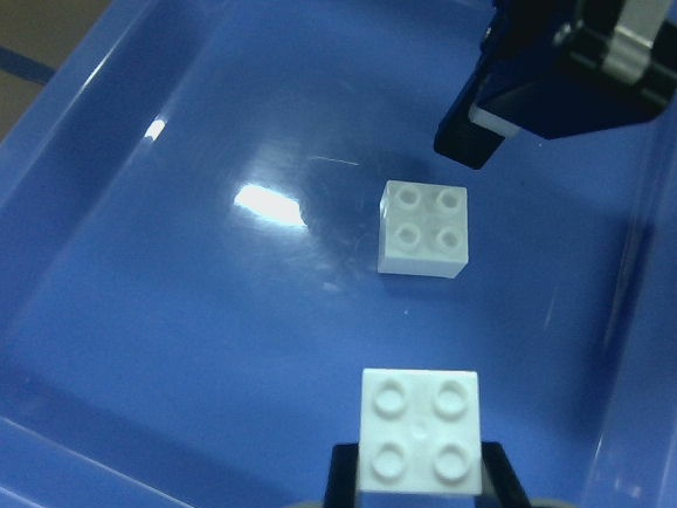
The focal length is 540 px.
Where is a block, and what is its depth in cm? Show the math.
Location: (419, 439)
Opposite edges: (419, 492), (422, 369)
Apparent span = √((422 - 419)² + (492 - 369)²) = 123 px
Actual span ≈ 3.1 cm
Distance = focal length · actual span / apparent span = 540 · 3.1 / 123 = 13.6 cm
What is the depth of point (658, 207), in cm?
24.2
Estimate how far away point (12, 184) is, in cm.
18.5
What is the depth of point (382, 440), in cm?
14.1
